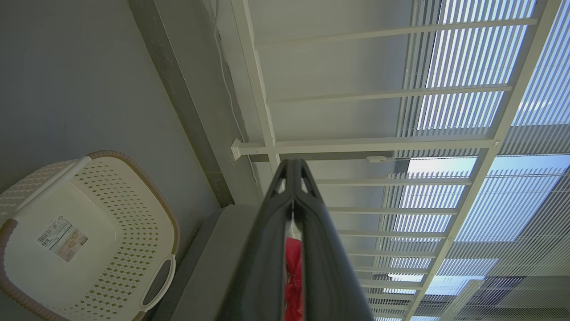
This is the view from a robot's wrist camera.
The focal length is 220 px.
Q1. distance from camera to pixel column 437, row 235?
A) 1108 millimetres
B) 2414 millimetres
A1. A

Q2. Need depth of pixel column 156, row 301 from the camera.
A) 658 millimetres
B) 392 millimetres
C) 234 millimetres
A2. B

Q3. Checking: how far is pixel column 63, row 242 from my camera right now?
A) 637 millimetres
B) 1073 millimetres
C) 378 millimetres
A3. C

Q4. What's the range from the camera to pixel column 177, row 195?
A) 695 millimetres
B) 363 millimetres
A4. A

